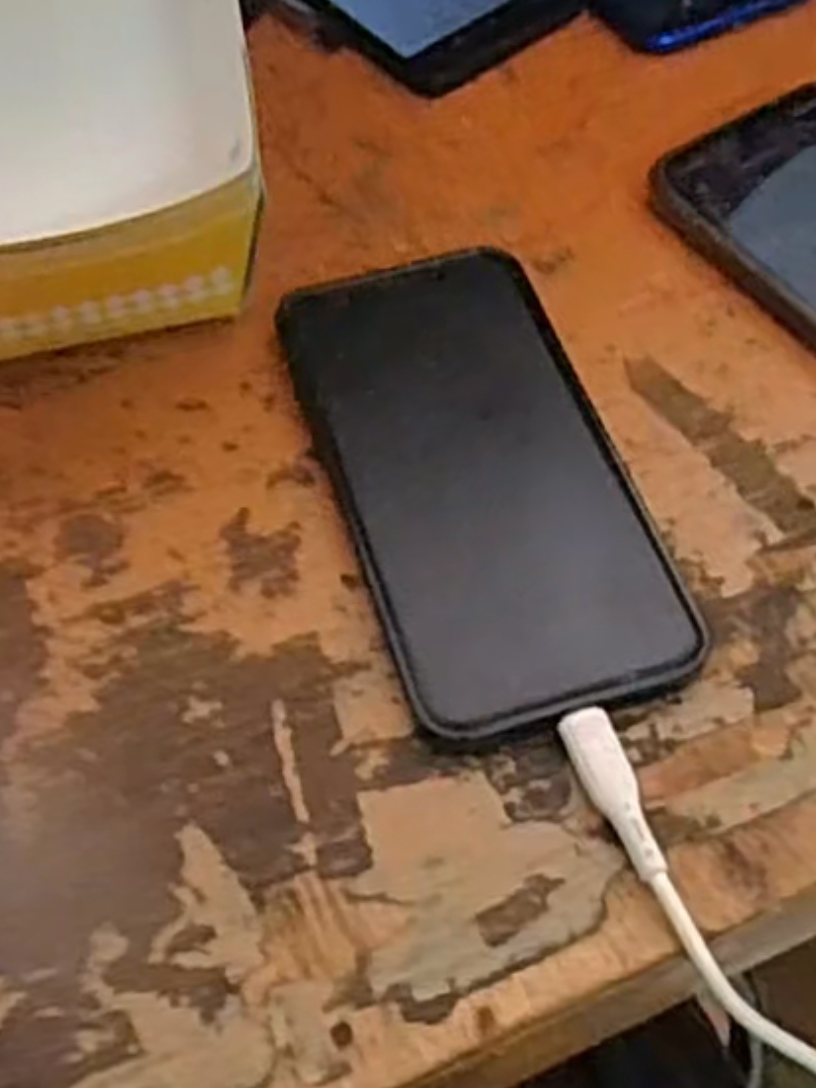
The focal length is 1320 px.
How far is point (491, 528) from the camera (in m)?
0.34
